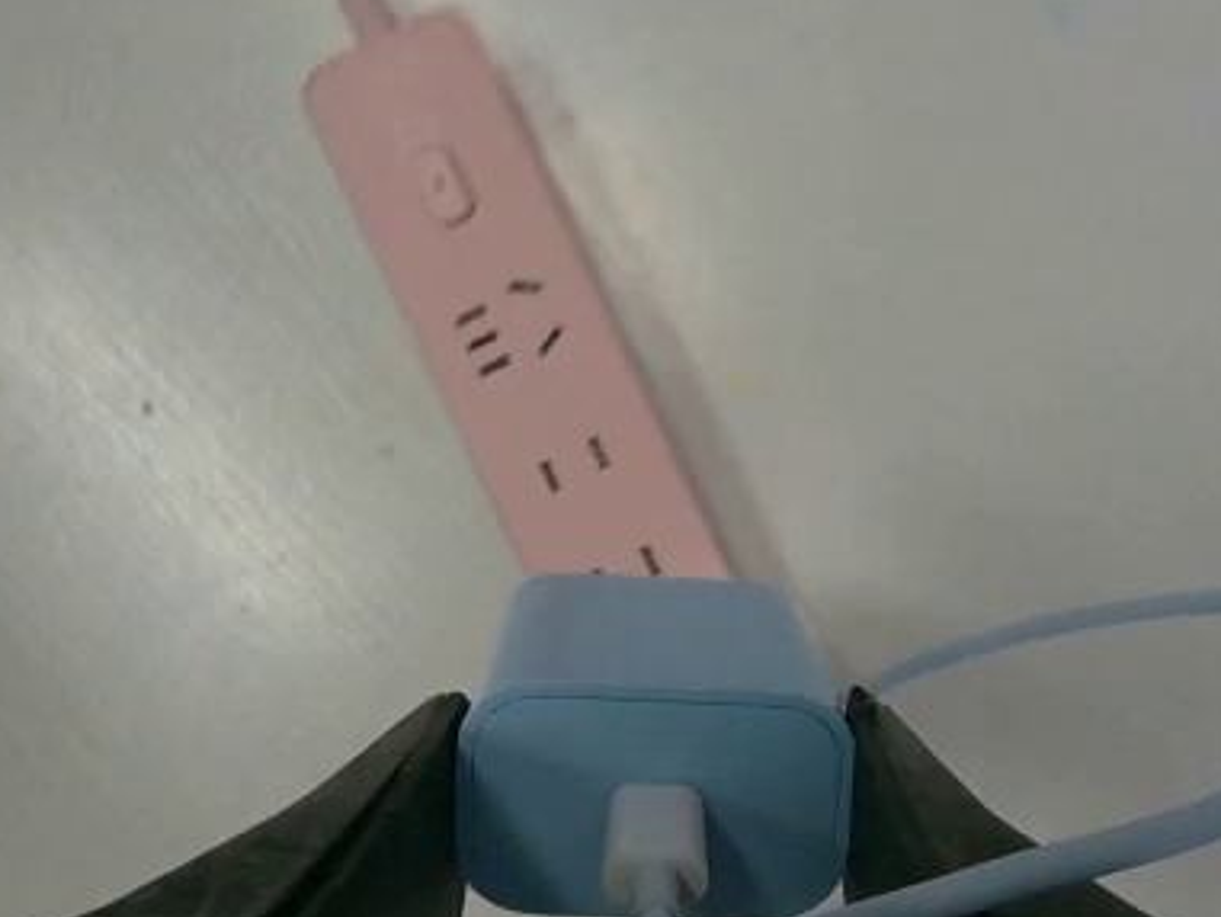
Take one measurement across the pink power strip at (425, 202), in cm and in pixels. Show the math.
Real span ≈ 4.6 cm
Edges: (363, 232), (536, 149)
Span in the image = √((536 − 363)² + (232 − 149)²) = 192 px
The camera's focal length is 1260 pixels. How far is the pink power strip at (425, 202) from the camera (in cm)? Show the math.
Depth = focal length × real span / span in the image = 1260 × 4.6 / 192 = 30.2 cm
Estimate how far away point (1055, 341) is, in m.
0.319
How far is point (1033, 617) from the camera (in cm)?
32.4
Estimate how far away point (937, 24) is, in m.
0.314
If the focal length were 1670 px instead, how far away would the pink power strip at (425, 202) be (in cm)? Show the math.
Depth = focal length × real span / span in the image = 1670 × 4.6 / 192 = 40.0 cm
